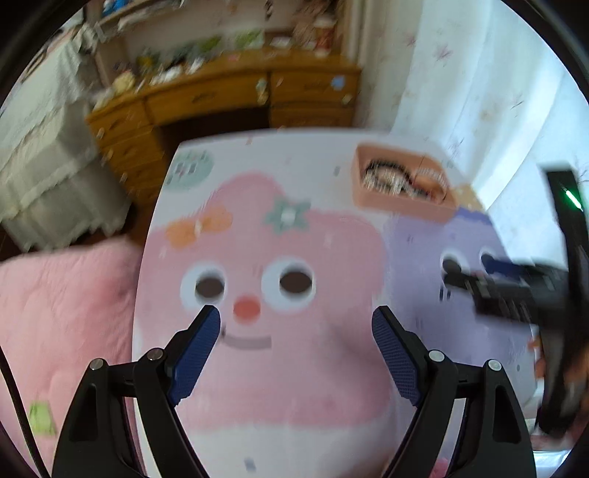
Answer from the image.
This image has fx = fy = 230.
Please tell me the depth of the point at (378, 212) as seen from the camera. [millimetres]
342 millimeters

For this photo, is the point at (312, 290) or the point at (211, 159) closer to the camera?
The point at (312, 290)

Distance of the point at (194, 150) from the lens (millimetres)?
428 millimeters

